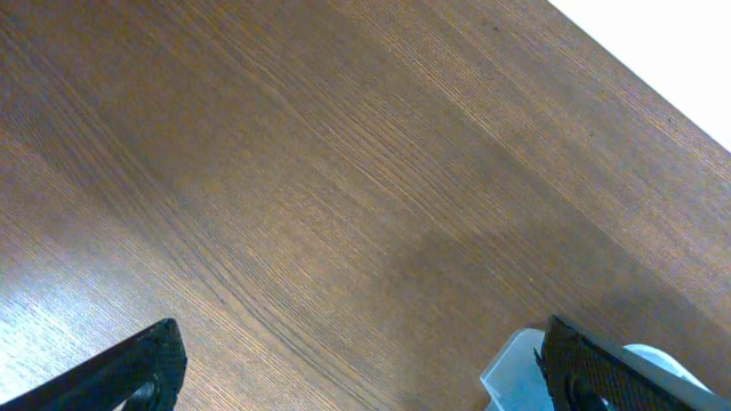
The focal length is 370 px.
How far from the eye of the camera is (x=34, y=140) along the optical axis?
1.070 ft

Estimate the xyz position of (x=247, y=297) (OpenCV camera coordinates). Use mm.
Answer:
(-106, 81, 328)

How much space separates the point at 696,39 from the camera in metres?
0.361

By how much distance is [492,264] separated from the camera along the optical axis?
346 millimetres

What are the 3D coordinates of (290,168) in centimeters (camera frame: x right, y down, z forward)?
(-7.0, -3.5, 34.0)

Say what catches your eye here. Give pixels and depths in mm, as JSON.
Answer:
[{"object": "container", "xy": [515, 371], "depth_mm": 338}]

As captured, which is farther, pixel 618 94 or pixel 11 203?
pixel 618 94

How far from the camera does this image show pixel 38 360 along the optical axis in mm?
312

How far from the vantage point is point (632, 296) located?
0.353 m

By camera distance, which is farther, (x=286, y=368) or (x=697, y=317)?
(x=697, y=317)

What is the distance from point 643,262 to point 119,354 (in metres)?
0.427

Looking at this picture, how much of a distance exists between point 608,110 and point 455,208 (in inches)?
7.36

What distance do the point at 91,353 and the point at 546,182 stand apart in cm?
43.8

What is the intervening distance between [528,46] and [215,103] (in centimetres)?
30.8

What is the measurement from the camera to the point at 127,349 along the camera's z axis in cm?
7.5

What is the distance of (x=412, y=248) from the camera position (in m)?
0.342

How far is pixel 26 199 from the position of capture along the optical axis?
322 millimetres
